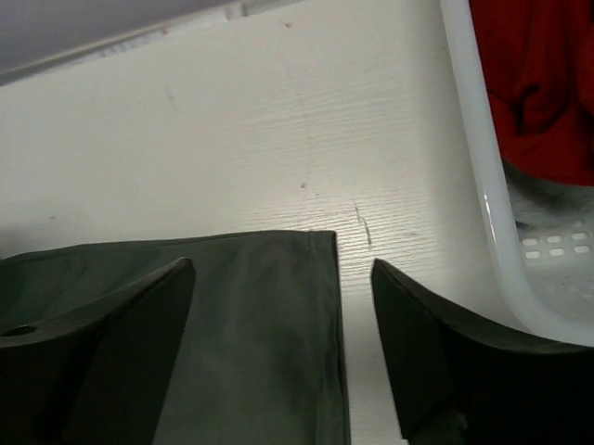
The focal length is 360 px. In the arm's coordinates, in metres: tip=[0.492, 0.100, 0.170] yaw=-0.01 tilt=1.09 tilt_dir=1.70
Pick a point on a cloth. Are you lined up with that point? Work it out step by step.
Cloth: pixel (535, 42)
Where the gripper would land if lowered straight down: (336, 282)
Error right in the image ≈ 0.120 m
Error up in the image ≈ 0.120 m
Image right, in the arm's axes = (cos(yaw), sin(yaw)) = (cos(-0.01), sin(-0.01)) = (1.000, -0.010)
Image up, in the arm's axes = (-sin(yaw), cos(yaw)) = (0.010, 1.000)
Move = error right · image right + error up · image up = 0.120 · (1.000, -0.010) + 0.120 · (0.010, 1.000) = (0.121, 0.119) m
Target = tip + move = (0.492, 0.100) + (0.121, 0.119) = (0.613, 0.219) m
Length of the move = √(0.121² + 0.119²) = 0.170 m
Lined up (within 0.02 m)? 0.170 ≥ 0.02, so no
